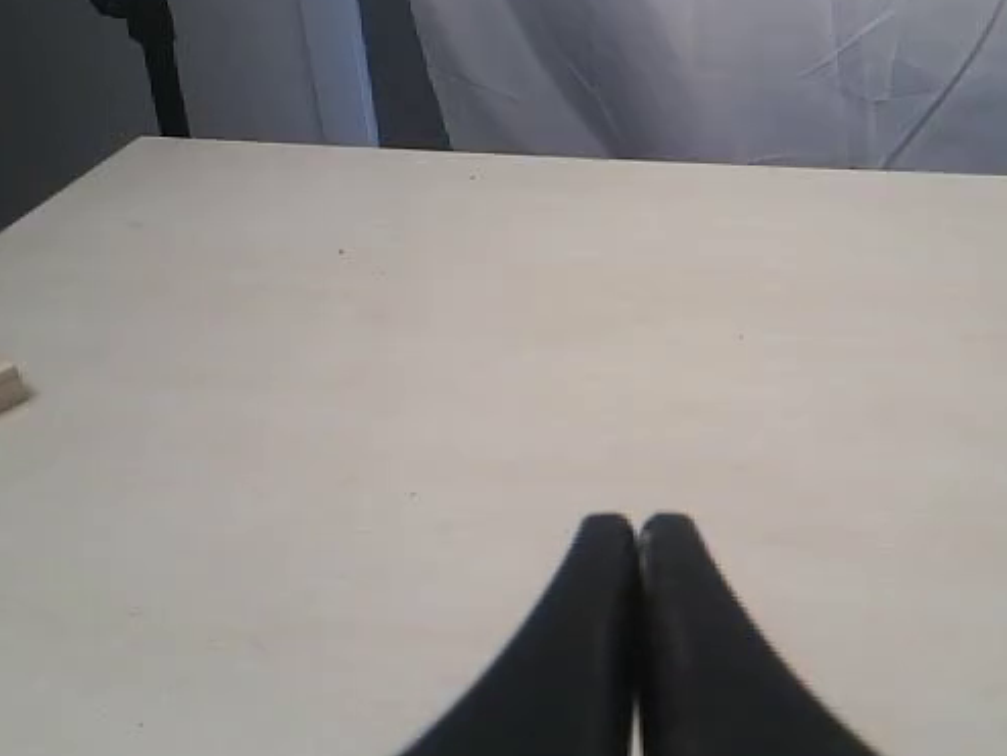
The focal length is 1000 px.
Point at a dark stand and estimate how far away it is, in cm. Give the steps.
Location: (146, 9)
Edges: (104, 14), (166, 0)
Size in pixels = sqrt((166 - 104)^2 + (14 - 0)^2) = 64 px
Actual size: about 4.6 cm
Depth = focal length * actual size / size in pixels = 1000 * 4.6 / 64 = 71.9 cm
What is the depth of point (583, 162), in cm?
66.0
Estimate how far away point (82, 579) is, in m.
0.347
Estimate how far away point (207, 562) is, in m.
0.355
